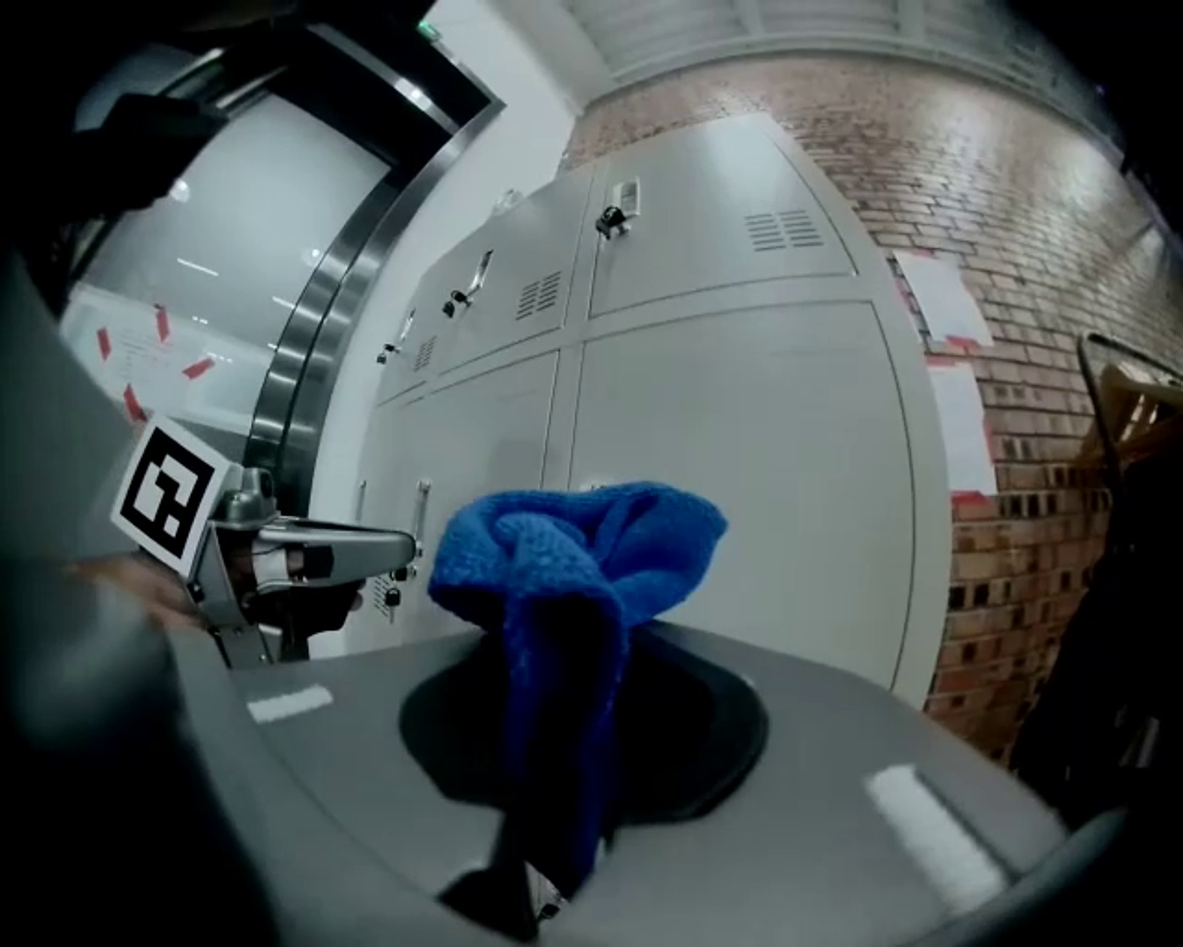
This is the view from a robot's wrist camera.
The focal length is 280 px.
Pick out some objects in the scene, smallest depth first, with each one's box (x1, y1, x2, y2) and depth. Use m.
- grey metal locker: [571, 303, 913, 686], 0.174 m
- black lock: [595, 205, 627, 240], 0.264 m
- grey metal locker: [362, 353, 558, 644], 0.353 m
- grey metal locker: [444, 166, 595, 372], 0.354 m

